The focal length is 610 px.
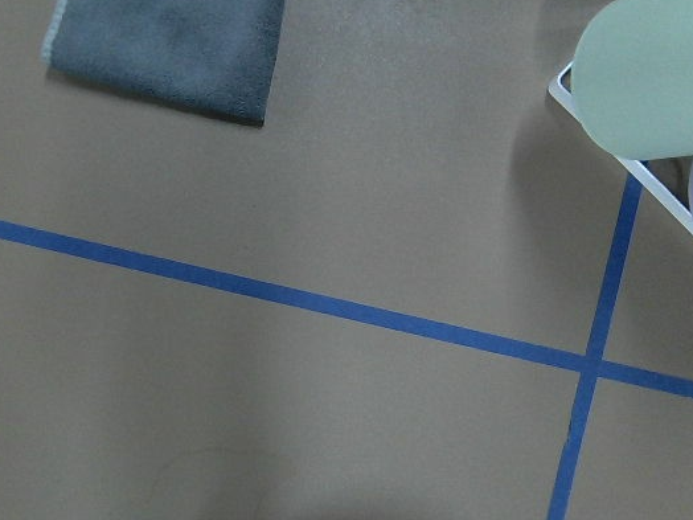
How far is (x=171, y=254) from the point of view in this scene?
0.34 meters

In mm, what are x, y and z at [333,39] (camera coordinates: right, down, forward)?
(-7, -125, 348)

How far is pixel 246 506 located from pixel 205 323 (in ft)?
0.35

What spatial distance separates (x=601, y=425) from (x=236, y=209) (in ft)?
0.79

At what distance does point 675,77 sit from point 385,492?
0.25m

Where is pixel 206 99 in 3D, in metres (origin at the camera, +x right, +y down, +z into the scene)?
(-0.077, -0.088, 0.336)

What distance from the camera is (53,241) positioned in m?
0.34

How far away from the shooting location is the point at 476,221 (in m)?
0.35

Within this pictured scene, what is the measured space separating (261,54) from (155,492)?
0.823 feet

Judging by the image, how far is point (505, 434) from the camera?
13.81 inches

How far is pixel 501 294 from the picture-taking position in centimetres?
35.1

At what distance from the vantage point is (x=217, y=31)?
334 millimetres

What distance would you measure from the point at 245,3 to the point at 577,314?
0.26 meters

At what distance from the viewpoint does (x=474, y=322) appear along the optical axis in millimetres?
350

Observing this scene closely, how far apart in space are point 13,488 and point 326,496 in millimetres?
175

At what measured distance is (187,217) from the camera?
1.122 feet

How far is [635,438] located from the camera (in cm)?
35.5

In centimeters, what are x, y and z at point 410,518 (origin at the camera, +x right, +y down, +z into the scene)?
(3.6, 14.6, 34.7)
